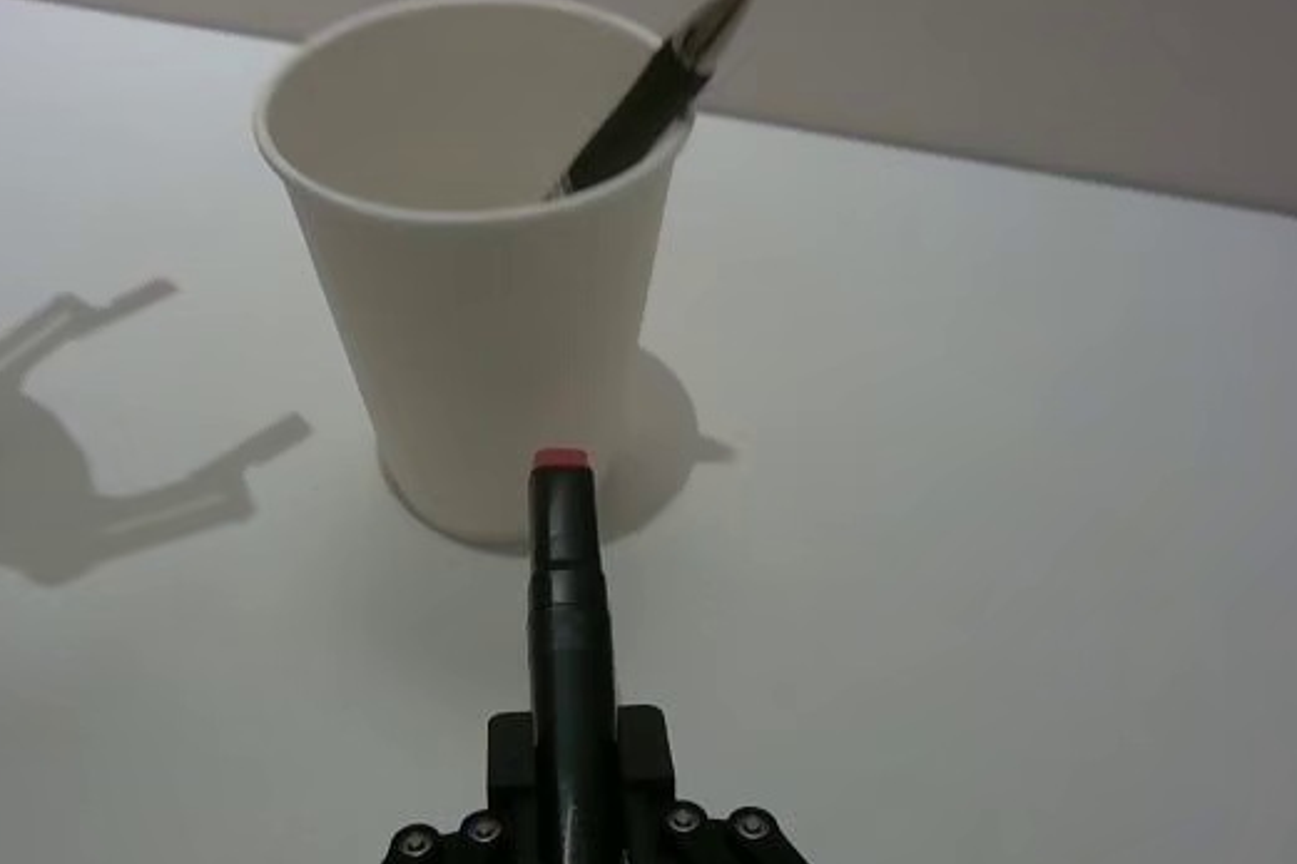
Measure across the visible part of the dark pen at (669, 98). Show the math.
Real span ~ 1.2 cm
Edges: (639, 75), (689, 113)
Span in the image = sqrt((689 - 639)**2 + (113 - 75)**2) = 63 px
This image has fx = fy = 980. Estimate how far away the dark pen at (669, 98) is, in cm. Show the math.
Distance from the camera = focal length * real span / span in the image = 980 * 1.2 / 63 = 18.7 cm
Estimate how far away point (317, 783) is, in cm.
22.2
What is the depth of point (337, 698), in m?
0.236
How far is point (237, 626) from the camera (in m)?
0.249
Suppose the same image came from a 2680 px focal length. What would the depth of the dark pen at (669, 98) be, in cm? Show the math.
Distance from the camera = focal length * real span / span in the image = 2680 * 1.2 / 63 = 51.0 cm
